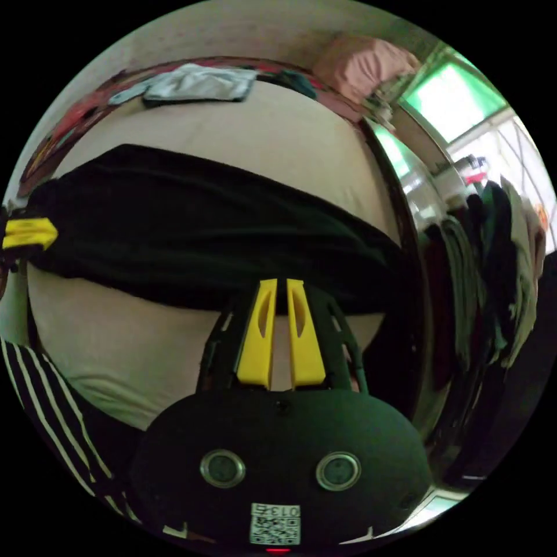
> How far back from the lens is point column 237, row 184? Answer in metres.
0.222 metres
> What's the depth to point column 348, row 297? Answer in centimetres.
24.8 centimetres
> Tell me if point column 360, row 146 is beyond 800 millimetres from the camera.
no
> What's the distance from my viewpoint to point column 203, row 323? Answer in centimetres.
19.1 centimetres
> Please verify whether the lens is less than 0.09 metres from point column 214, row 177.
no
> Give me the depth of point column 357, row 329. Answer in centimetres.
25.8 centimetres
